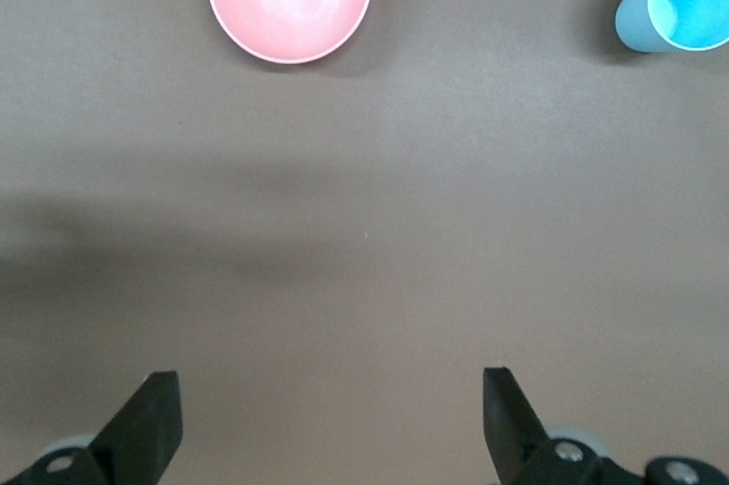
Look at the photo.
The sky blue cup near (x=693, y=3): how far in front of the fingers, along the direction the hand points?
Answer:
0.279 metres
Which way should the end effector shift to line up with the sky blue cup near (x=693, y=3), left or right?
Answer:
right
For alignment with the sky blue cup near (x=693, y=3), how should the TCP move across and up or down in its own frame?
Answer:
0.284 metres to the right and 0.182 metres up
